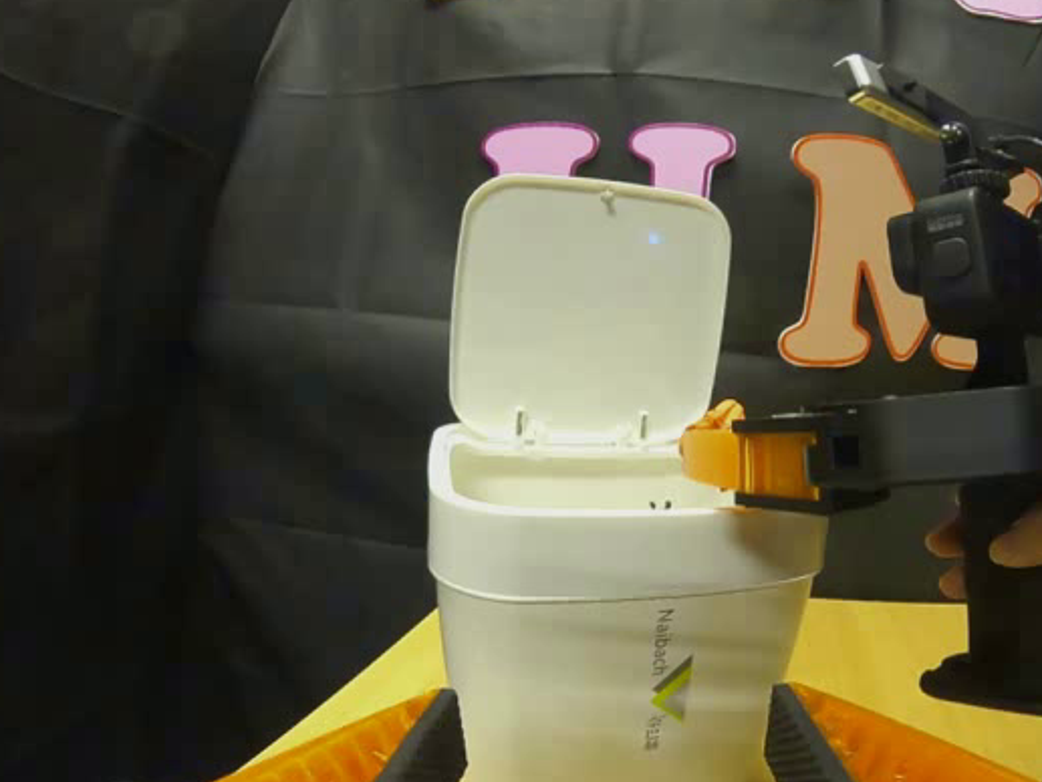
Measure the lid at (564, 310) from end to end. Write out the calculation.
True span ≈ 18.4 cm
Edges: (454, 301), (719, 324)
Span in pixels = √((719 − 454)² + (324 − 301)²) = 266 px
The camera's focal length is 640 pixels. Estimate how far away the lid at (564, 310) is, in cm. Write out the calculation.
Depth = focal length × true span ÷ span in pixels = 640 × 18.4 ÷ 266 = 44.3 cm
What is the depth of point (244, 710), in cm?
85.5
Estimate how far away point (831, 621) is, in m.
0.682
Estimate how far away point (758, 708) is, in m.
0.302
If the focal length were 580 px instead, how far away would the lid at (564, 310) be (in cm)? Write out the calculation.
Depth = focal length × true span ÷ span in pixels = 580 × 18.4 ÷ 266 = 40.1 cm
